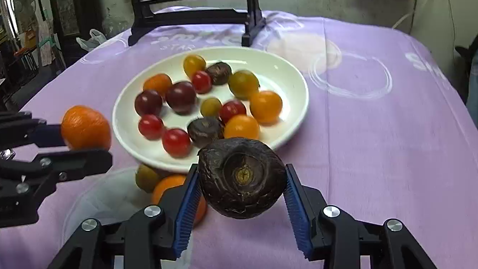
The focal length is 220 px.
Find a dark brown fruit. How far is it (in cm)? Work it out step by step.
Location: (242, 176)
Opposite edges: (200, 183), (285, 172)
Apparent size = √((285 - 200)² + (183 - 172)²) = 86 px
Actual size ≈ 4.4 cm
Distance = focal length · actual size / apparent size = 220 · 4.4 / 86 = 11.3 cm
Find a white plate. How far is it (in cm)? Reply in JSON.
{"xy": [278, 76], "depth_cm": 32.4}
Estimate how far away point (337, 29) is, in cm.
47.6
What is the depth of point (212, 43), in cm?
46.5
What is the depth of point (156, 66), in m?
0.345
